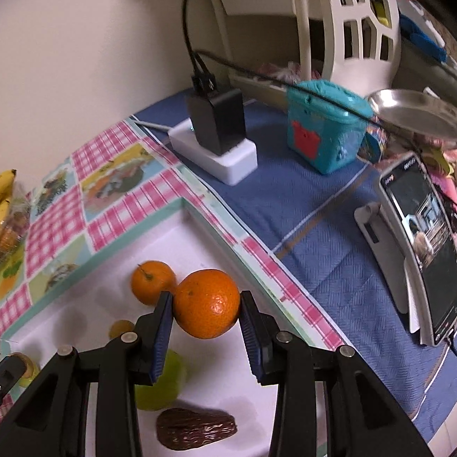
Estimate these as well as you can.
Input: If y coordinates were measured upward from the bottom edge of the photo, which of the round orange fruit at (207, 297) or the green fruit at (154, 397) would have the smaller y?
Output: The green fruit.
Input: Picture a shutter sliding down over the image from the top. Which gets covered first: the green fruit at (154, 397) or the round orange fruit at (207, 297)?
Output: The round orange fruit.
